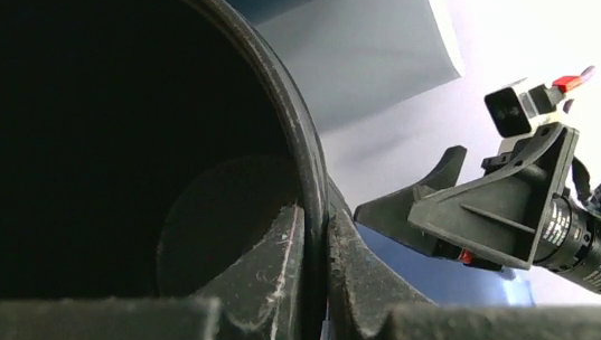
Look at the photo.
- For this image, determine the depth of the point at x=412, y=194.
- approx. 15.6 in
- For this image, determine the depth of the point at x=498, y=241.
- approx. 11.9 in
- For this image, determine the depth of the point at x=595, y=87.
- approx. 26.1 in
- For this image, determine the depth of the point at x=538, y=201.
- approx. 11.9 in
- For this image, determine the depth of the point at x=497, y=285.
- approx. 22.2 in
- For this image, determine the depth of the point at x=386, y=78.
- approx. 20.7 in
